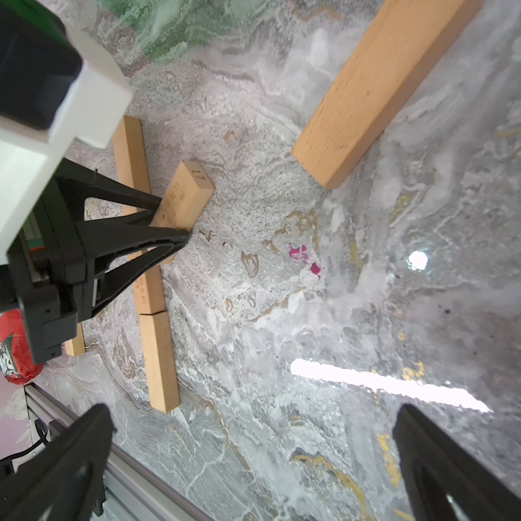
(1) Please tell me if, in the camera image, the end effector must shift up or down to be aimed at the wooden block near (412, 31).
Solution: It's up.
(2) Is the gripper to the left of the wood block near (189, 190) in the image? Yes or no?
Solution: no
(3) In this picture, how far from the camera is the wood block near (189, 190)? (Unit: centimeters)
Solution: I'd say 18.8 centimeters.
(4) tcp to the wooden block near (412, 31) along the approach axis, how far
(Unit: centimeters)
Solution: 6.0 centimeters in the pointing direction.
(5) Is the wooden block near (412, 31) sitting left or right of the fingertips?
Solution: Right, no doubt.
